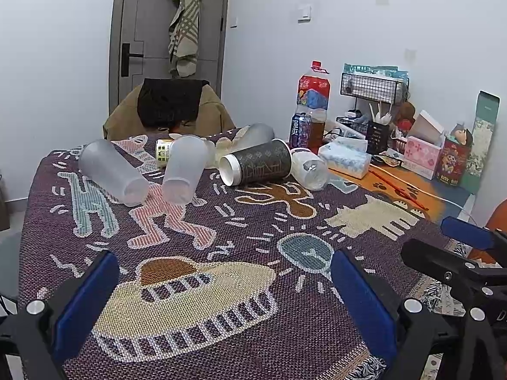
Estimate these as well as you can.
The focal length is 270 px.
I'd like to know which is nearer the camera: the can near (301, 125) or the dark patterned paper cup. the dark patterned paper cup
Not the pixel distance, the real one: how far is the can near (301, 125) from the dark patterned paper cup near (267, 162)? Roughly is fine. around 349 millimetres
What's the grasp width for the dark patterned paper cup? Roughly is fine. around 71 millimetres
